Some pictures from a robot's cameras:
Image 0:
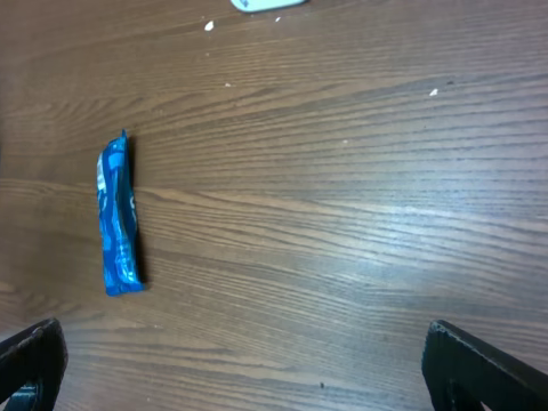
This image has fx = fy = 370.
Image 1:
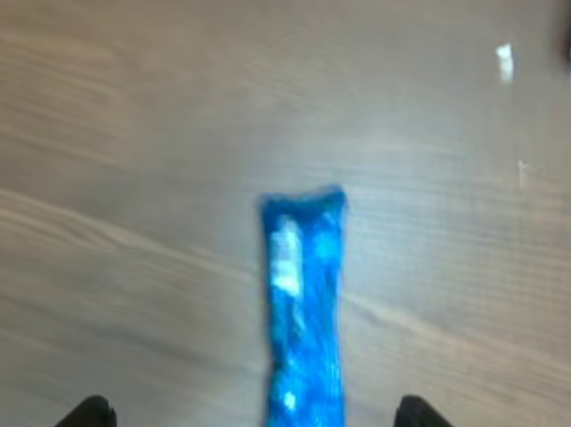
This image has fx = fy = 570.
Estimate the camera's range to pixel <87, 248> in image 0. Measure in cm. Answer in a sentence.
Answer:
The range from the camera to pixel <87, 248> in image 0 is 47.7 cm.
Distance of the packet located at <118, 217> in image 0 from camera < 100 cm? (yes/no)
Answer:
yes
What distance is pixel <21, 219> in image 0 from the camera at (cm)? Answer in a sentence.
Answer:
The distance between the lens and pixel <21, 219> in image 0 is 53.5 cm.
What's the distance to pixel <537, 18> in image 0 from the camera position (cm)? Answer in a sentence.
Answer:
Pixel <537, 18> in image 0 lies at roughly 32.2 cm from the camera.
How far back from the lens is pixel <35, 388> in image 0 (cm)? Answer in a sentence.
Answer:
Relative to the camera, pixel <35, 388> in image 0 sits at a depth of 7.9 cm.
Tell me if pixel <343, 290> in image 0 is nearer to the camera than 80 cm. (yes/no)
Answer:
yes
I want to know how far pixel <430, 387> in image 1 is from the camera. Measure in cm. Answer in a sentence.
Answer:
The camera sees pixel <430, 387> in image 1 at a depth of 41.8 cm.
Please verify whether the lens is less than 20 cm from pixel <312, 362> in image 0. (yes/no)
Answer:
no
